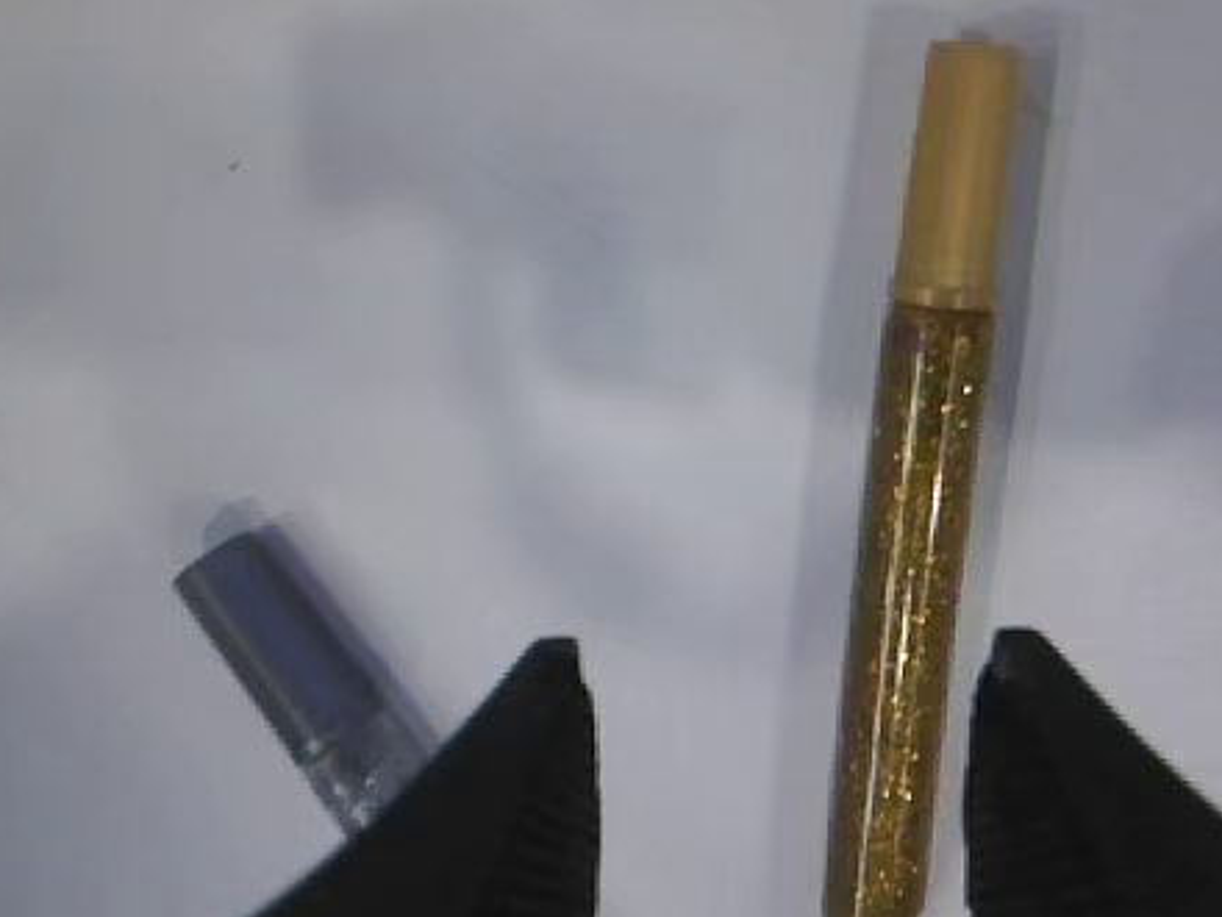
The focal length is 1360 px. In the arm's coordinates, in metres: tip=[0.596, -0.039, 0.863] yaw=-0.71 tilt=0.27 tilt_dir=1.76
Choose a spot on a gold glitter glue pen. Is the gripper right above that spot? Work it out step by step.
Gold glitter glue pen: pixel (915, 534)
Spot straight below the gripper: (862, 475)
Gap right in the picture ≈ 0.007 m
Gap up in the picture ≈ -0.007 m
Picture right, in the arm's axes = (cos(yaw), sin(yaw)) = (cos(-0.71), sin(-0.71)) = (0.758, -0.652)
Picture up, in the arm's axes = (-sin(yaw), cos(yaw)) = (0.652, 0.758)
Move = gap right × picture right + gap up × picture up = 0.007 × (0.758, -0.652) + (-0.007) × (0.652, 0.758) = (0.001, -0.010) m
Target = tip + move = (0.596, -0.039) + (0.001, -0.010) = (0.597, -0.049) m
Distance to move = √(0.001² + (-0.010)²) = 0.010 m
Lined up (within 0.02 m)? 0.010 < 0.02, so yes
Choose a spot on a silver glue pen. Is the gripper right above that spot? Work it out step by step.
Silver glue pen: pixel (312, 676)
Spot straight below the gripper: (862, 475)
Gap right in the picture ≈ -0.078 m
Gap up in the picture ≈ -0.034 m
Picture right, in the arm's axes = (cos(yaw), sin(yaw)) = (cos(-0.71), sin(-0.71)) = (0.758, -0.652)
Picture up, in the arm's axes = (-sin(yaw), cos(yaw)) = (0.652, 0.758)
Move = gap right × picture right + gap up × picture up = -0.078 × (0.758, -0.652) + (-0.034) × (0.652, 0.758) = (-0.081, 0.025) m
Target = tip + move = (0.596, -0.039) + (-0.081, 0.025) = (0.515, -0.014) m
Distance to move = √((-0.081)² + 0.025²) = 0.085 m
Lined up (within 0.02 m)? 0.085 ≥ 0.02, so no
